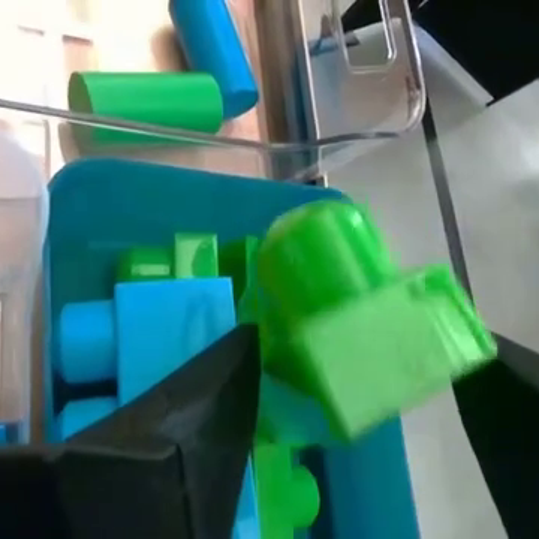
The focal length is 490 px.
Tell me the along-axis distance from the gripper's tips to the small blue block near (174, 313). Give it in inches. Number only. 1.8
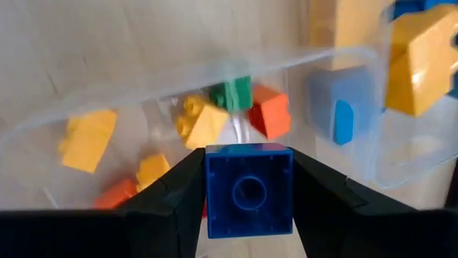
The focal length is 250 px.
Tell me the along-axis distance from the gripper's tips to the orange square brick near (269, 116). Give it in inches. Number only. 3.0
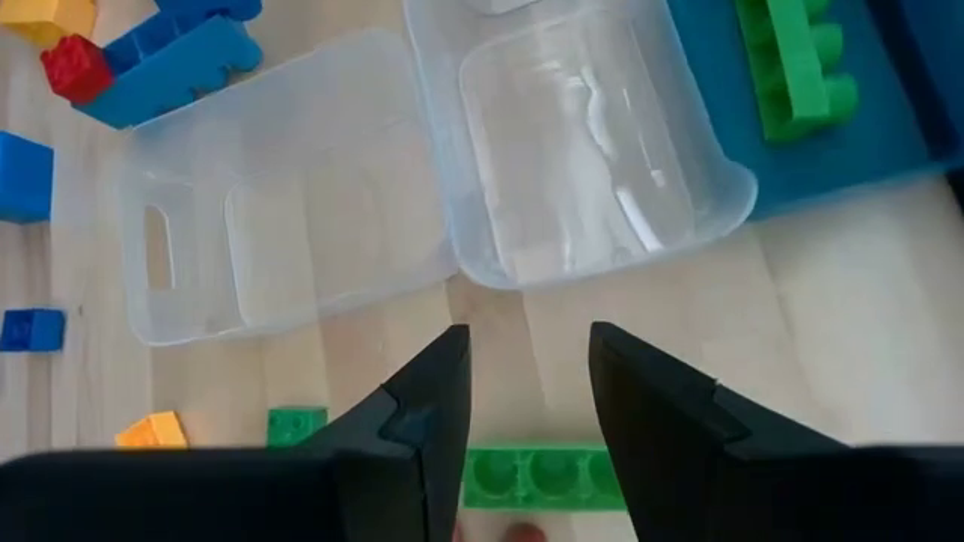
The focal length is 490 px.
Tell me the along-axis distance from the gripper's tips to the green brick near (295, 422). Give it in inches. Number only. 6.2
